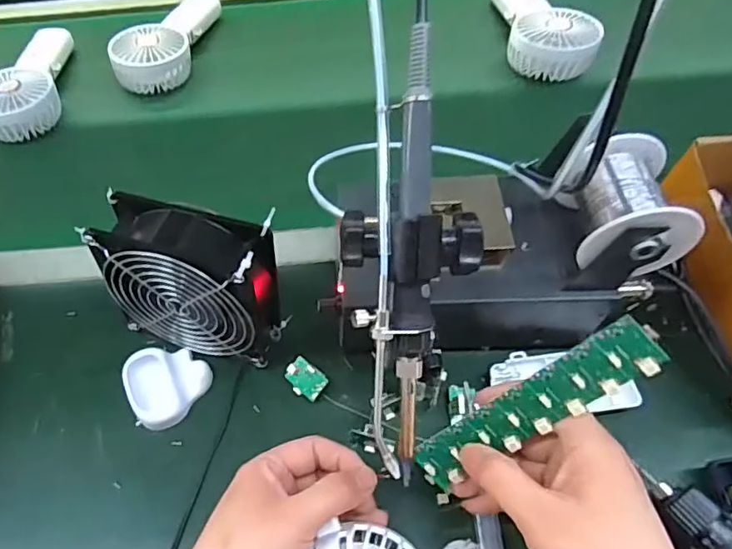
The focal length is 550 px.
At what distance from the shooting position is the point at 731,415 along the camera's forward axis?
420 millimetres

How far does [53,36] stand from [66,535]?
57.1 centimetres

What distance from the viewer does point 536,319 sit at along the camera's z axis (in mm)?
412

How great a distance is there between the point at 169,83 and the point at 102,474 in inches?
17.01

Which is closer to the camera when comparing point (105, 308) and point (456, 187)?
point (456, 187)

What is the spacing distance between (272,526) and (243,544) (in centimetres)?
1.7

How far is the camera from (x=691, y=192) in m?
0.460

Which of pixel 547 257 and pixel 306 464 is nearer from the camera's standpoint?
pixel 306 464

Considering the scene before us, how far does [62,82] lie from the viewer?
0.609 m

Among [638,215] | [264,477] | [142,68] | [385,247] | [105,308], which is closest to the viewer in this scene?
[385,247]

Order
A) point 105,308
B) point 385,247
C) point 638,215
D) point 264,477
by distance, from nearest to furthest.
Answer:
1. point 385,247
2. point 264,477
3. point 638,215
4. point 105,308

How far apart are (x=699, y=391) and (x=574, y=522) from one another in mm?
221

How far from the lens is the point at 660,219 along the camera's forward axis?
334 millimetres

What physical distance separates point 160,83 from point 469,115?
34.9 centimetres

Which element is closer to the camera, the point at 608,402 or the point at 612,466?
the point at 612,466

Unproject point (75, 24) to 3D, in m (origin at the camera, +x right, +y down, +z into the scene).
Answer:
(-0.363, -0.309, 0.650)

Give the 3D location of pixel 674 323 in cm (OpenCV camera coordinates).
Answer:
(22.5, 3.9, 45.3)

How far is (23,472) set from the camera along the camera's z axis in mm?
345

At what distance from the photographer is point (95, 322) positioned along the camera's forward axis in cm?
42.1

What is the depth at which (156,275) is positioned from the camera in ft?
1.144

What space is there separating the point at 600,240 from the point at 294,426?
22.9 centimetres

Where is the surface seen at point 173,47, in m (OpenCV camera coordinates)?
(-0.217, -0.251, 0.599)

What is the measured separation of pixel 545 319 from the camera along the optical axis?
412 mm
